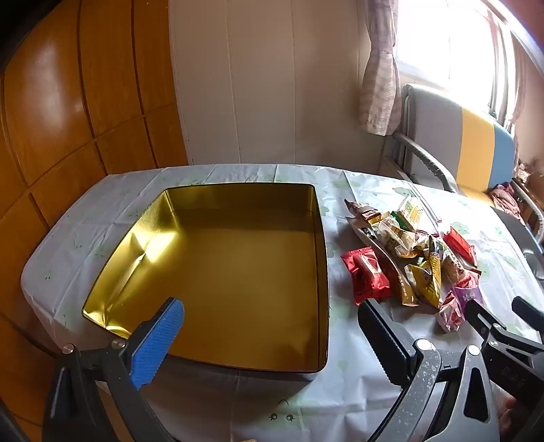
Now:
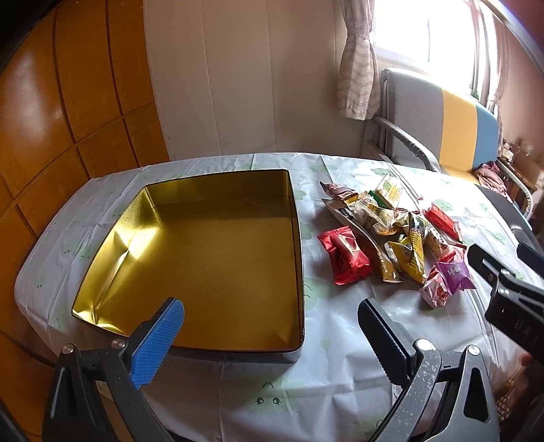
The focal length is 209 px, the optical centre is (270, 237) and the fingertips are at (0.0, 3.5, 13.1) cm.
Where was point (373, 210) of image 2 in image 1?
[396, 232]
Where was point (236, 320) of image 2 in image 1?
[254, 336]
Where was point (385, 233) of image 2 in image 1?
[406, 255]
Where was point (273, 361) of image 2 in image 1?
[290, 380]
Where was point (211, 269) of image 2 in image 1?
[231, 281]
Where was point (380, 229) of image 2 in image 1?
[401, 251]
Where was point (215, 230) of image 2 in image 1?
[236, 240]
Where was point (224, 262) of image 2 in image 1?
[244, 275]
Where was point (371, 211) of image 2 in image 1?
[393, 233]
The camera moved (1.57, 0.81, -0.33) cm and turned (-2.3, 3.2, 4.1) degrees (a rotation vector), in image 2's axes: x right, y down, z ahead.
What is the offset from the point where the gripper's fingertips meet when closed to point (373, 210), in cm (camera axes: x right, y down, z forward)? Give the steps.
Match in image 1: (396, 232)
Lens distortion: too large to triangulate
Estimated depth ≈ 27.6 cm
Right of the camera ≈ 15.0 cm
Down from the camera ≈ -4.0 cm
Offset = (right, down, depth) - fingertips = (15.0, -4.0, 27.6) - (0.0, 3.5, 13.1) = (15.0, -7.5, 14.5) cm
If I closed now, would that point be between the fingertips? no
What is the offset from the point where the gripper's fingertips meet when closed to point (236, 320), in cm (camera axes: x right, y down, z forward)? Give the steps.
Match in image 1: (254, 336)
Lens distortion: too large to triangulate
Estimated depth ≈ 21.1 cm
Right of the camera ≈ -3.7 cm
Down from the camera ≈ 8.9 cm
Offset = (right, down, depth) - fingertips = (-3.7, 8.9, 21.1) - (0.0, 3.5, 13.1) = (-3.7, 5.4, 8.0) cm
If I closed now, would that point be between the fingertips? no
